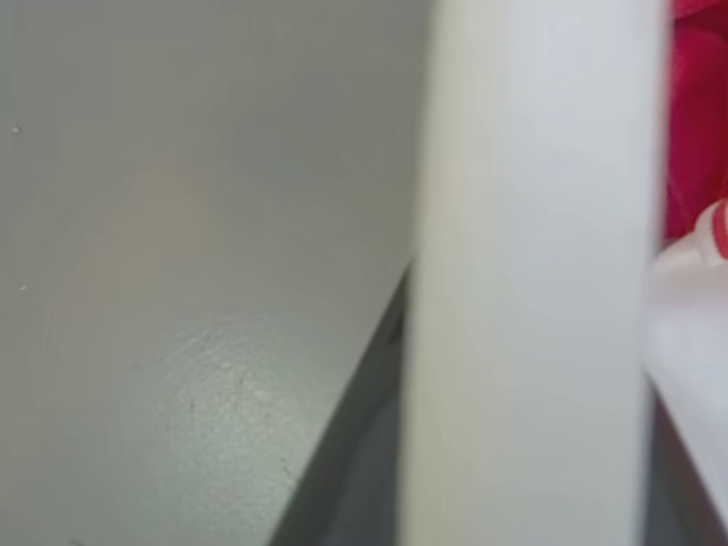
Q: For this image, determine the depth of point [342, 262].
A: approx. 22.1 cm
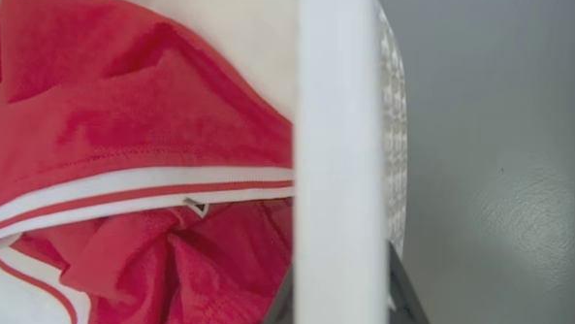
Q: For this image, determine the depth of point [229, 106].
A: approx. 17.5 cm
